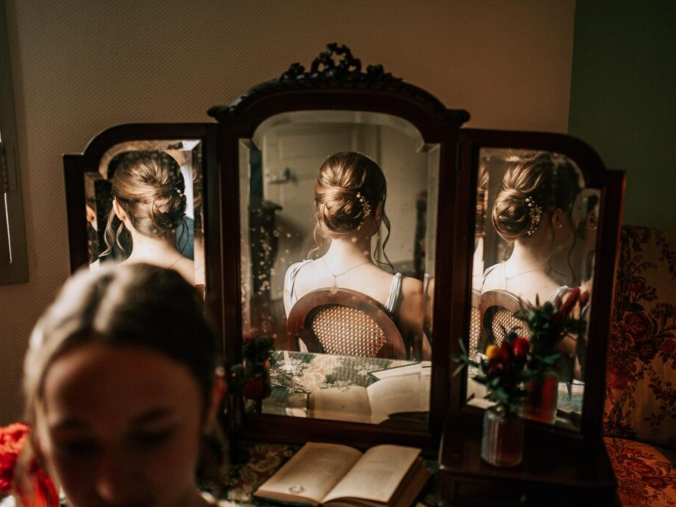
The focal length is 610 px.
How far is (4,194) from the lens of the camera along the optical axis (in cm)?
164

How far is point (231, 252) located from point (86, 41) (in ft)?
2.91

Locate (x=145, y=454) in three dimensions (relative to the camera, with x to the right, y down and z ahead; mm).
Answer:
(-140, 146, 441)

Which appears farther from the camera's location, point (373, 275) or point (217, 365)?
point (373, 275)

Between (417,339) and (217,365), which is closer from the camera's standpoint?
(217,365)

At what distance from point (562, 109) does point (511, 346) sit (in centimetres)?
118

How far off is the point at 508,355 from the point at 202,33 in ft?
4.19

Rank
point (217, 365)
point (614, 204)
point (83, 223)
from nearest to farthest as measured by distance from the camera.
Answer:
point (217, 365), point (614, 204), point (83, 223)

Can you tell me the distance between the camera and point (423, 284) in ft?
4.10

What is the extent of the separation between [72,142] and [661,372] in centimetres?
177

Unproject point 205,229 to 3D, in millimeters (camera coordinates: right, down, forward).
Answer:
(-276, -50, 1274)

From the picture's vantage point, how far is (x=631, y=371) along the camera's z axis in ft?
5.54

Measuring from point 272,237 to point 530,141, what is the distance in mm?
550

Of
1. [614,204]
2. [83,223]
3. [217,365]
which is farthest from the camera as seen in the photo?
[83,223]

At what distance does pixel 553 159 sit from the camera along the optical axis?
3.68ft

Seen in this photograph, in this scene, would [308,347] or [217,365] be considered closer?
[217,365]

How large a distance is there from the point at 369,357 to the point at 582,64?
4.14ft

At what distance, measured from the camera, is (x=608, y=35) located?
6.20 ft

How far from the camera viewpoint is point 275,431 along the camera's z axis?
1.34 m

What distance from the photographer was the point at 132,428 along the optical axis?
437mm

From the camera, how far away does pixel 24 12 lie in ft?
5.40

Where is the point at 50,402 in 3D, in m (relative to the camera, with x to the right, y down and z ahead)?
(-0.21, 0.11, 0.45)

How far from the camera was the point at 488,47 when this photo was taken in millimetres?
1903
